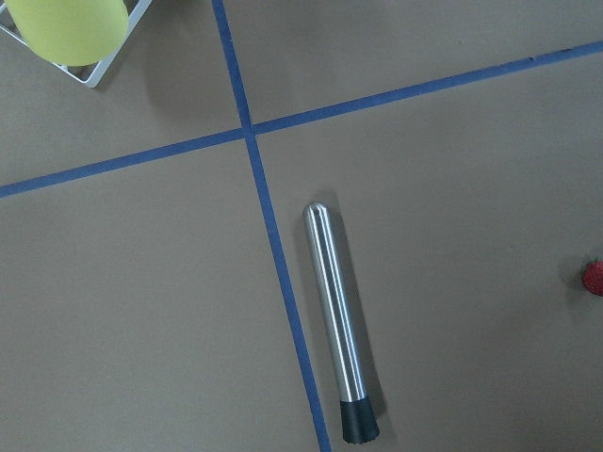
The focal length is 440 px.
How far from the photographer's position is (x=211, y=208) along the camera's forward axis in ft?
1.305

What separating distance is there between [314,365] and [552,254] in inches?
9.38

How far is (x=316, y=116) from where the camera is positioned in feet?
1.303

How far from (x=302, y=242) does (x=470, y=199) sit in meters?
0.157

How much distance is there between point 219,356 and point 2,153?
271mm

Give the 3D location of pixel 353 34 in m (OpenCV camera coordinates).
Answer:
(0.047, -0.176, 0.396)

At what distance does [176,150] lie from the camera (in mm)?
398

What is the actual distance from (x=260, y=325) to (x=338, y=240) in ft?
0.344

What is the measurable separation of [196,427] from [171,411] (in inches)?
1.09

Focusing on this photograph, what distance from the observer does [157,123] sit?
15.65 inches

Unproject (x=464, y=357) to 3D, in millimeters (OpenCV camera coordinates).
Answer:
(147, 117, 397)

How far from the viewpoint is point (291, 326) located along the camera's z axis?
0.398m

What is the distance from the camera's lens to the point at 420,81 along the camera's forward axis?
15.60 inches

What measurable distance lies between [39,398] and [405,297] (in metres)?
0.347

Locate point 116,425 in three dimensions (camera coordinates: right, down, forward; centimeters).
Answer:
(-16.9, 17.9, 39.9)

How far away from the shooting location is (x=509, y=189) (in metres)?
0.396

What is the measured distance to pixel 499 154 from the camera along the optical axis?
0.396 metres

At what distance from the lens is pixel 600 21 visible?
15.53 inches
